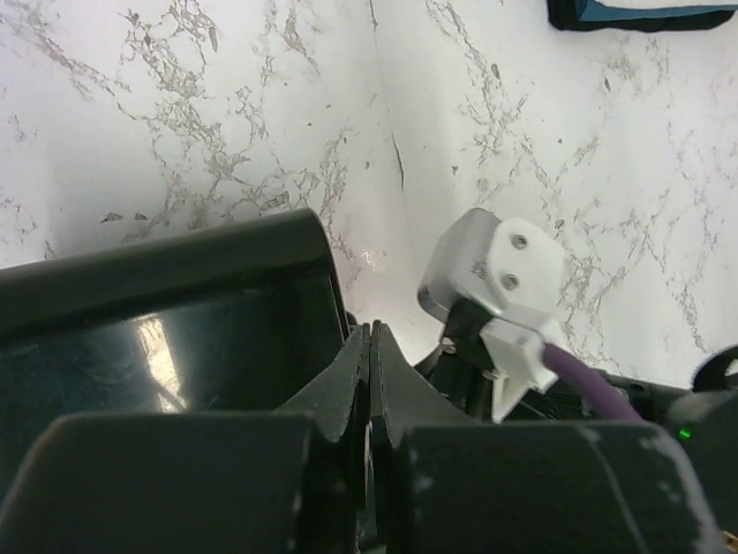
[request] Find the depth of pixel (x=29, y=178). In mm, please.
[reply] About 332 millimetres.
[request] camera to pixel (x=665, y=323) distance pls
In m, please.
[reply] About 0.513 metres.
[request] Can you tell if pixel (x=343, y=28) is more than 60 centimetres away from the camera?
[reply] No.
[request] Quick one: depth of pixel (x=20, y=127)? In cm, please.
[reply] About 32.7 centimetres.
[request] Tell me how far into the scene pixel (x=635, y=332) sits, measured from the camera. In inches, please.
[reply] About 19.8 inches.
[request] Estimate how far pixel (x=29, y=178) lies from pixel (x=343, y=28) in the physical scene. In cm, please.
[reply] About 27.2 centimetres.
